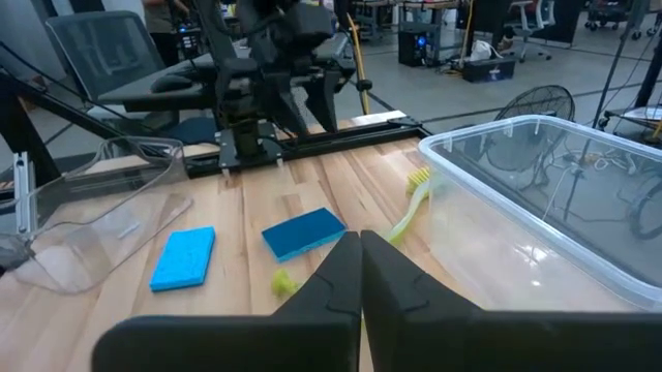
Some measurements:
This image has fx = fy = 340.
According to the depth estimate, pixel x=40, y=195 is twenty-two inches from the camera.
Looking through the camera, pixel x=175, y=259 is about seventeen inches away.
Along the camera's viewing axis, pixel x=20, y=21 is one hundred forty-four inches out.
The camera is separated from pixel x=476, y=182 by eleven inches.
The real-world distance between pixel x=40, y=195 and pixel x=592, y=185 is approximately thirty-two inches.
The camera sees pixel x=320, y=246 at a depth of eighteen inches.
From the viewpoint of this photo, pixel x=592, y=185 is fourteen inches away.
